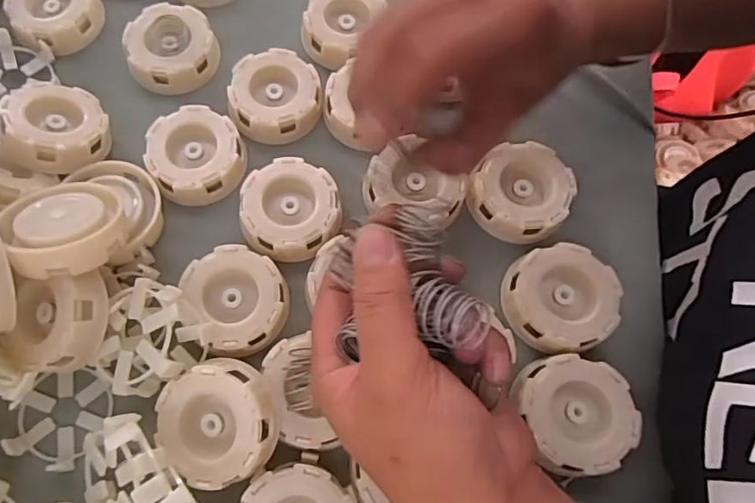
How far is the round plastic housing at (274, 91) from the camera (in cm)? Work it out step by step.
Edges: (274, 48), (274, 145)
Physical span ≈ 6.5 cm
Apparent span = 145 - 48 = 97 px
Focal length ≈ 520 px
Distance from the camera = focal length × physical span / apparent span = 520 × 6.5 / 97 = 34.8 cm
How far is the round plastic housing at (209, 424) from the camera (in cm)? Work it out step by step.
Edges: (218, 357), (218, 490)
Physical span ≈ 6.9 cm
Apparent span = 490 - 357 = 133 px
Distance from the camera = focal length × physical span / apparent span = 520 × 6.9 / 133 = 27.0 cm
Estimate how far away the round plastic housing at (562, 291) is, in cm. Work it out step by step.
Edges: (500, 296), (623, 296)
Physical span ≈ 7.2 cm
Apparent span = 623 - 500 = 123 px
Distance from the camera = focal length × physical span / apparent span = 520 × 7.2 / 123 = 30.4 cm
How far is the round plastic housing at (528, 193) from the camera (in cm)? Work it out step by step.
Edges: (467, 193), (577, 193)
Physical span ≈ 7.0 cm
Apparent span = 577 - 467 = 110 px
Distance from the camera = focal length × physical span / apparent span = 520 × 7.0 / 110 = 33.1 cm
